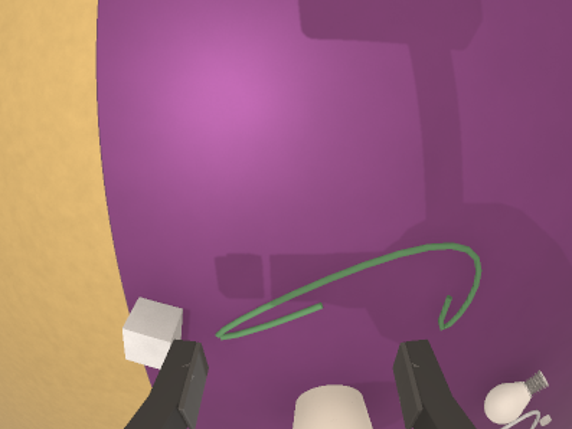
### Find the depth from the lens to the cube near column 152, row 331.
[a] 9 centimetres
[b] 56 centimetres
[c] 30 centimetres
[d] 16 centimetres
[d]

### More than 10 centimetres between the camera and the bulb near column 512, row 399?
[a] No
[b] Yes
[b]

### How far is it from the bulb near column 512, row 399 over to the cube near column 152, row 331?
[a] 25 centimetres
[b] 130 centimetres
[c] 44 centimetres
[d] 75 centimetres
[a]

